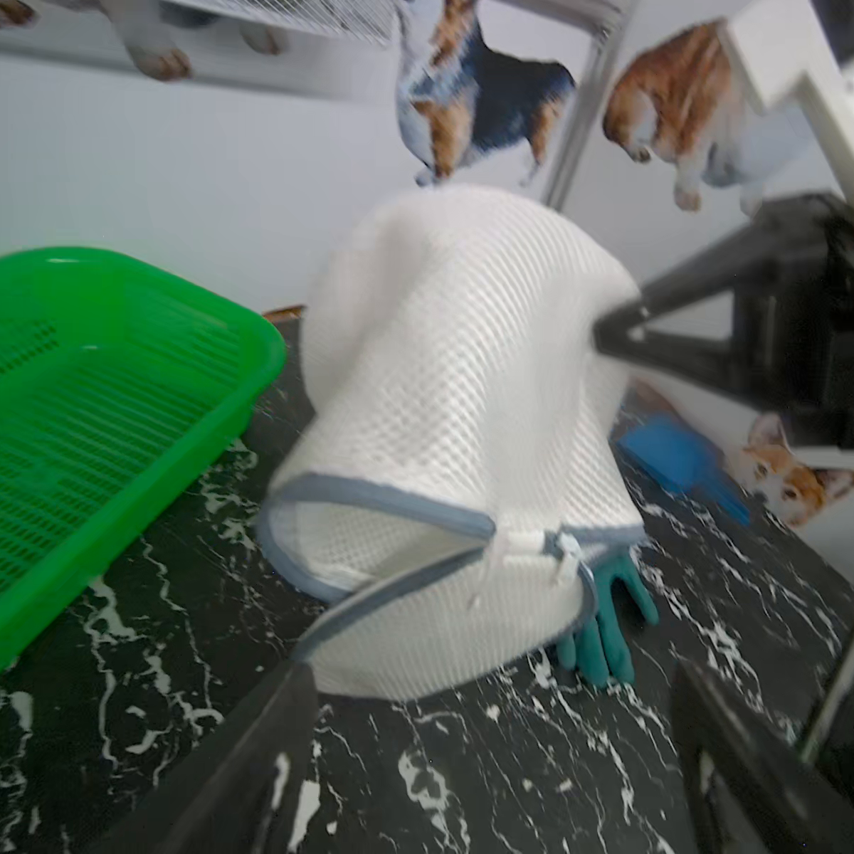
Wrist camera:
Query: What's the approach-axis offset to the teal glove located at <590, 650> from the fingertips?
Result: 22.9 centimeters
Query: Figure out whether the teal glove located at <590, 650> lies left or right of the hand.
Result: right
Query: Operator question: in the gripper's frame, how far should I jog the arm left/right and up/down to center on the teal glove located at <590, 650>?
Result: right 8.4 centimeters / down 27.8 centimeters
